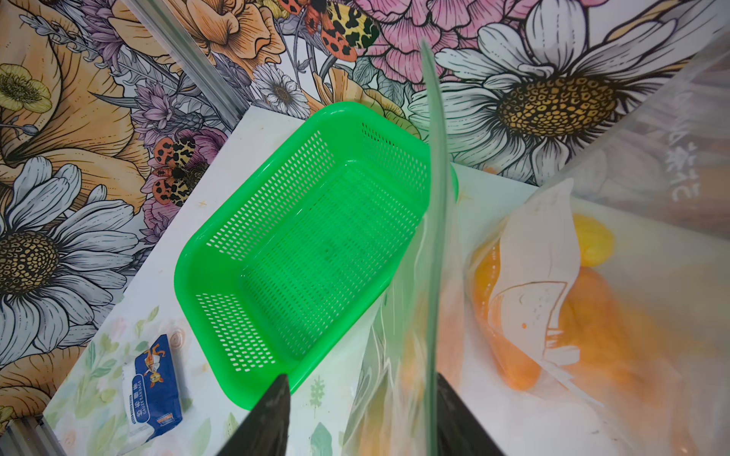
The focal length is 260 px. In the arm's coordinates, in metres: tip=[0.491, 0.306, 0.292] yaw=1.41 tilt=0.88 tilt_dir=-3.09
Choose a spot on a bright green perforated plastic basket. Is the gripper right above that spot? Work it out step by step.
Bright green perforated plastic basket: pixel (292, 257)
Going straight down, the gripper lands at: (410, 359)
Gap right in the image ≈ -0.183 m
Gap up in the image ≈ 0.143 m
Image right, in the arm's axes = (cos(yaw), sin(yaw)) = (cos(1.41), sin(1.41)) = (0.160, 0.987)
Image up, in the arm's axes = (-sin(yaw), cos(yaw)) = (-0.987, 0.160)
Move = gap right * image right + gap up * image up = -0.183 * (0.160, 0.987) + 0.143 * (-0.987, 0.160) = (-0.170, -0.158) m
Target = tip + move = (0.491, 0.306) + (-0.170, -0.158) = (0.321, 0.148) m
Distance to move = sqrt((-0.170)^2 + (-0.158)^2) = 0.232 m
Lined up (within 0.02 m)? 0.232 >= 0.02, so no
